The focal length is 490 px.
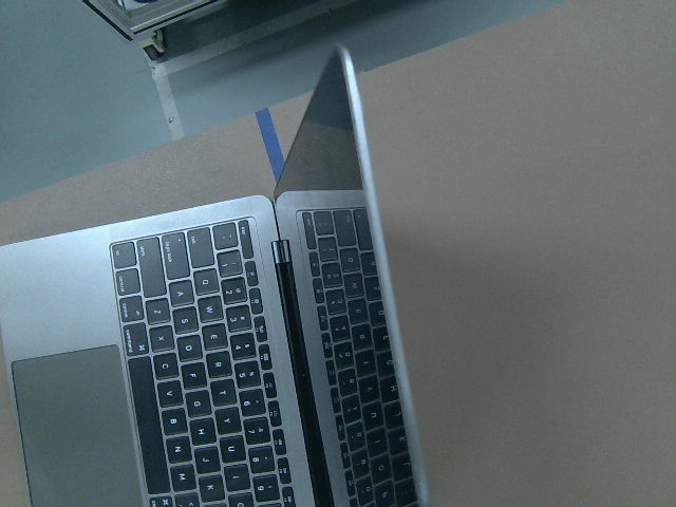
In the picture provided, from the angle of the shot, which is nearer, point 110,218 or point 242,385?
point 242,385

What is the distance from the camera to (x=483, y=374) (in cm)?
32.6

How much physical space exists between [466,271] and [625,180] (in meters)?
0.118

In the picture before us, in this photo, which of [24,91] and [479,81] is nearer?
[479,81]

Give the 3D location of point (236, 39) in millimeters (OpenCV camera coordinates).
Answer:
(-259, -549, 1246)

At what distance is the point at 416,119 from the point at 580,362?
7.65 inches

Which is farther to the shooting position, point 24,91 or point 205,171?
point 24,91

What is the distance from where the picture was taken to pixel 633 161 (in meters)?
0.319

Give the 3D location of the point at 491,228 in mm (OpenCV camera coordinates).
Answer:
(103, -18, 329)

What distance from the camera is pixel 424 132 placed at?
0.337m

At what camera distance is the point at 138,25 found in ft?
3.775

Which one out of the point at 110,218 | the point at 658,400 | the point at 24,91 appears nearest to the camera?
the point at 658,400

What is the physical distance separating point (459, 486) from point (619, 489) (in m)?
0.101

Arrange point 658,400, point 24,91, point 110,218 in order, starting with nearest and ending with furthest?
point 658,400
point 110,218
point 24,91

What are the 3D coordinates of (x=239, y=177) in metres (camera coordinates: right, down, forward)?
(-0.070, -0.055, 0.347)

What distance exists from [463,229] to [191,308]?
7.62 inches

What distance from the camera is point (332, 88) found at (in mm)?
155

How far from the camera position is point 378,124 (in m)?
0.340

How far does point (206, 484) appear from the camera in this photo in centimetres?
33.1

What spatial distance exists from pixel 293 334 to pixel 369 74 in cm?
18.7

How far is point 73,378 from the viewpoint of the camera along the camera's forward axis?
13.63 inches

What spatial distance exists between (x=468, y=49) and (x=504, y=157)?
0.259ft

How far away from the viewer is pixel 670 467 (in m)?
0.310
